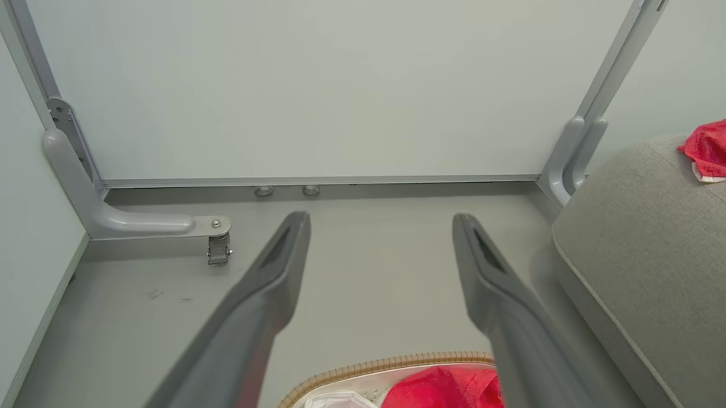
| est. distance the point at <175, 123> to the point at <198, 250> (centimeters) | 22.7 |
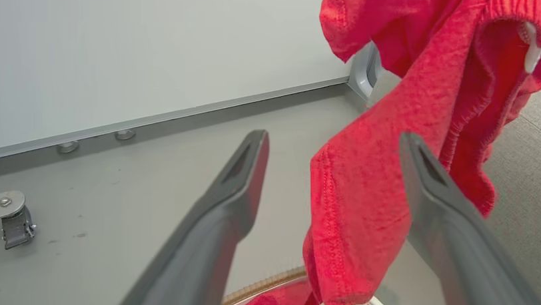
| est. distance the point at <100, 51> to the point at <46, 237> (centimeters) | 31.2 |
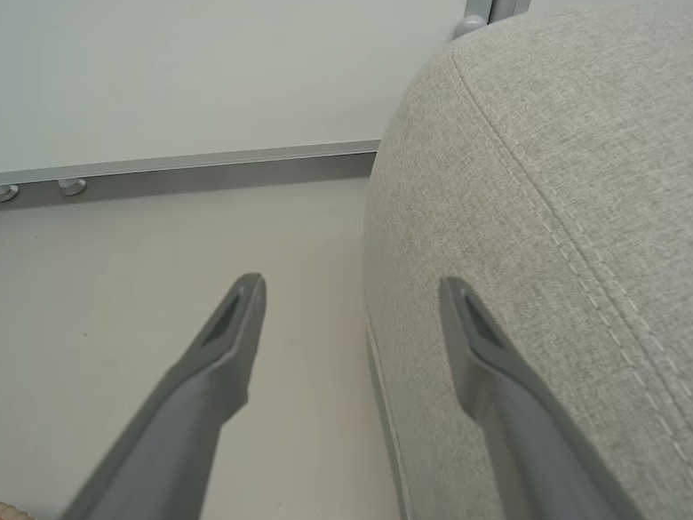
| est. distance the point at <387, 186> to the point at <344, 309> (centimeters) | 26.8 |
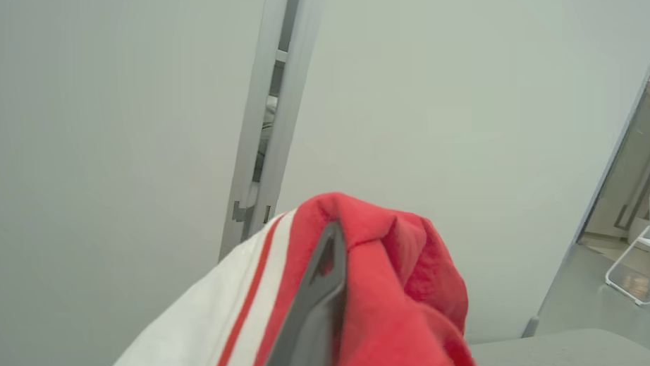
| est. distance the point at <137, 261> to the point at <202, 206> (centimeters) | 13.6 |
